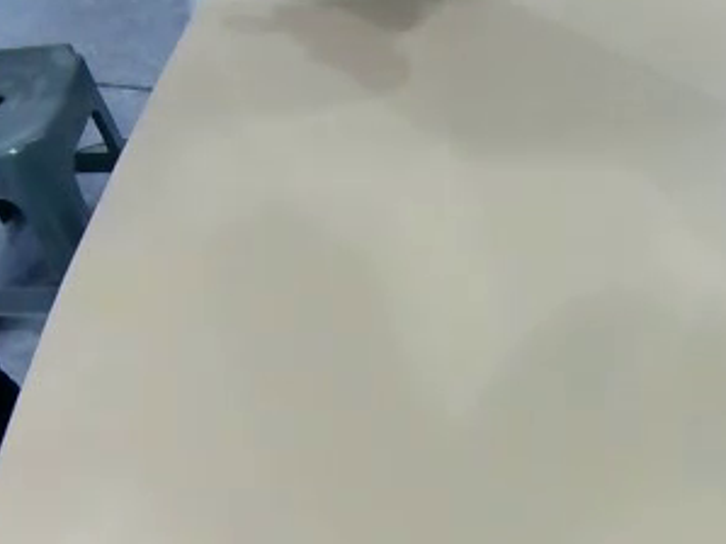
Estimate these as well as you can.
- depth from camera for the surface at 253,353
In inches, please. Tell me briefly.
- Relative to the camera, the surface at 253,353 sits at a depth of 17.0 in.
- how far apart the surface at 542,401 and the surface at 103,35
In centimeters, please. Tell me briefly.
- Measured in 3D, the distance from the surface at 542,401 to the surface at 103,35 is 198.2 cm.
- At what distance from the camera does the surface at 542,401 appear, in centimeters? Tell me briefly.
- Looking through the camera, the surface at 542,401 is about 40.6 cm away.
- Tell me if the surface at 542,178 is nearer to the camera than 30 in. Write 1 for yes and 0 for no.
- 1
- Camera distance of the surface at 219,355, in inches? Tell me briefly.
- The range from the camera to the surface at 219,355 is 17.0 in.
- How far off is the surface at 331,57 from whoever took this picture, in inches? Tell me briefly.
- The distance from the camera to the surface at 331,57 is 22.7 in.
